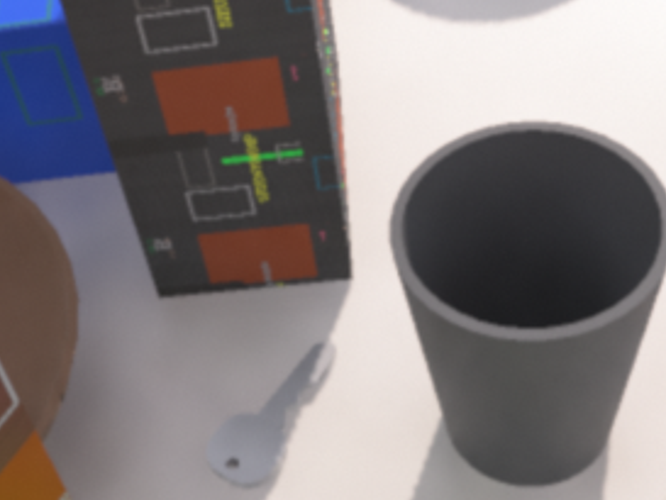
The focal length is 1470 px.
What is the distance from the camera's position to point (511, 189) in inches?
15.39

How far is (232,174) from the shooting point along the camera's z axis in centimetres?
42.0

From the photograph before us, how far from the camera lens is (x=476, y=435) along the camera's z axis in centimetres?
39.4

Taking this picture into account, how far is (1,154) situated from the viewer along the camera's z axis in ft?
1.605
